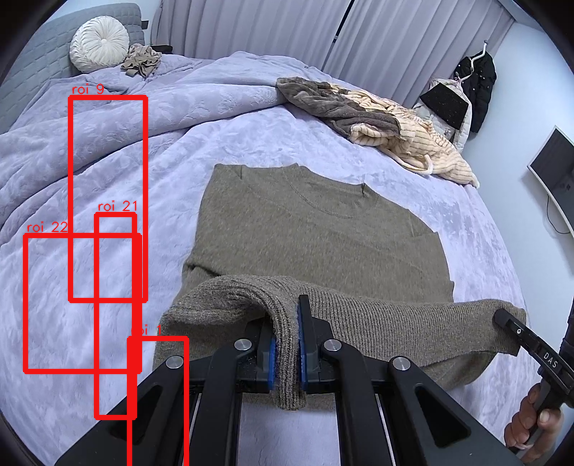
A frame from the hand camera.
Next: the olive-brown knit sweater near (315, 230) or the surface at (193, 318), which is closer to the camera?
surface at (193, 318)
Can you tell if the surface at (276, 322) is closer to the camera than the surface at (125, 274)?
Yes.
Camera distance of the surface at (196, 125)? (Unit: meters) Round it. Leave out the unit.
0.42
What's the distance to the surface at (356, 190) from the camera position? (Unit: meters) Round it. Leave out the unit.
0.40
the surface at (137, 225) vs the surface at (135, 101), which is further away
surface at (135, 101)
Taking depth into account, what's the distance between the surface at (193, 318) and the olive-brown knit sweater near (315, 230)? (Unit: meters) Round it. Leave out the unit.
0.23
